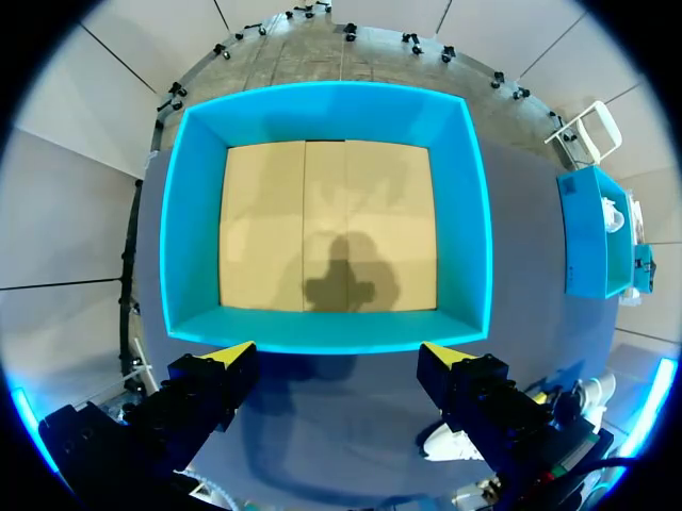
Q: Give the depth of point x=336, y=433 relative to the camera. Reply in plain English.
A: 34.3 centimetres from the camera.
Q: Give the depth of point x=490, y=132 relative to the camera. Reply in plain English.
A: 112.4 centimetres from the camera.
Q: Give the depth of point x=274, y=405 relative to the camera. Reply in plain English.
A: 34.2 centimetres from the camera.
